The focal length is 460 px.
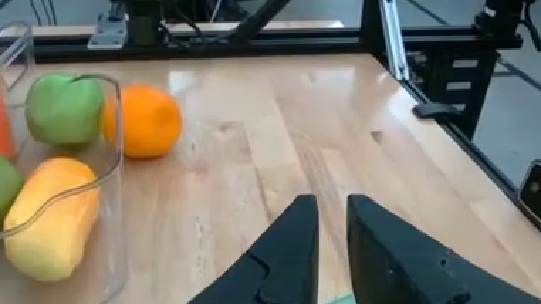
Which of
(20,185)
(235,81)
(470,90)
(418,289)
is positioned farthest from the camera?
(470,90)

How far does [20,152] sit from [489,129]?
7.605 feet

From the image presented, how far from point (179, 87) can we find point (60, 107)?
207 millimetres

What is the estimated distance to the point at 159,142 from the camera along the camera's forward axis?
459 millimetres

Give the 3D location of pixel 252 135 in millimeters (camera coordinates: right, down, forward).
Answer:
(-20, -19, 523)

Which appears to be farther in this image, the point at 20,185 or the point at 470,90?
the point at 470,90

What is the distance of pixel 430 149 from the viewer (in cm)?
50.9

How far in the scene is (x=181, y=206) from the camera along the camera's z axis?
416mm

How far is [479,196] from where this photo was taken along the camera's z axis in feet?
1.44

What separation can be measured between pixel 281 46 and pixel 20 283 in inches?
20.32

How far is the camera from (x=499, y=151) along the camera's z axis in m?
2.16

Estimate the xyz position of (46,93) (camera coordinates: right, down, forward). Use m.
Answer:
(-0.214, -0.056, 0.443)

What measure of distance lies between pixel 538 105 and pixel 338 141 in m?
2.53

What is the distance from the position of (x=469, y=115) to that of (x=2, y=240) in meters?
0.79

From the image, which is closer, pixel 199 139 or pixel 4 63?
pixel 4 63

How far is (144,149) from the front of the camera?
17.94 inches

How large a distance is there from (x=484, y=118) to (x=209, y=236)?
239.0 cm

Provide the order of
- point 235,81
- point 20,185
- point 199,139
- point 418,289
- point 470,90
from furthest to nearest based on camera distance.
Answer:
point 470,90 > point 235,81 > point 199,139 > point 20,185 > point 418,289

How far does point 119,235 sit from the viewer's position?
15.14 inches

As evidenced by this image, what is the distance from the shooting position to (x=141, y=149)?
45.4 centimetres

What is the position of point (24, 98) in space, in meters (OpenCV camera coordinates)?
(-0.253, -0.055, 0.479)

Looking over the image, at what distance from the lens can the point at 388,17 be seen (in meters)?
0.70

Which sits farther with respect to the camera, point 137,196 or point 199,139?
point 199,139
